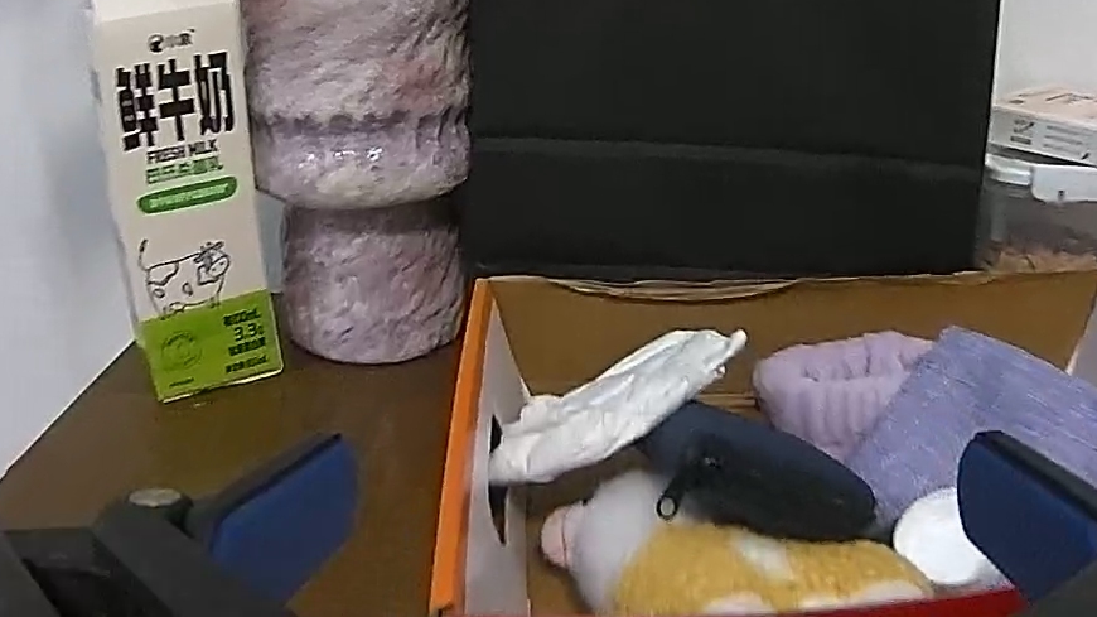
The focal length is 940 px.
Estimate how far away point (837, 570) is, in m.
0.258
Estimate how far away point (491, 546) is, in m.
0.281
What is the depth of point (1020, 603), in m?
0.233
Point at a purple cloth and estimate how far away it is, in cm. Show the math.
Location: (822, 395)
Edge pixels: (799, 345), (884, 409)
Span in pixels = √((884 - 799)² + (409 - 345)²) = 106 px
Real span ≈ 4.5 cm
Depth = focal length × real span / span in pixels = 940 × 4.5 / 106 = 39.9 cm
